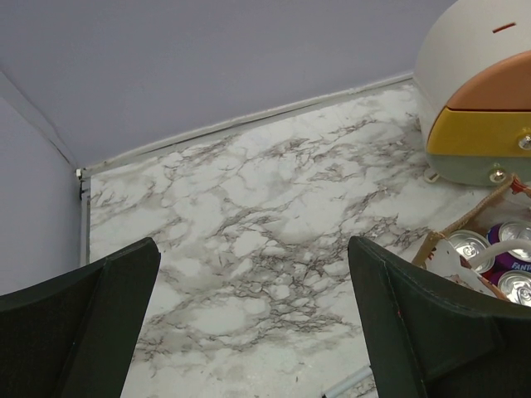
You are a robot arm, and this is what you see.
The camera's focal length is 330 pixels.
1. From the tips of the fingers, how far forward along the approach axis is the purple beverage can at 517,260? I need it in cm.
I'd say 9.8 centimetres.
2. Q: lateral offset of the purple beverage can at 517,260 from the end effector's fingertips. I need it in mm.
287 millimetres to the right, more or less.
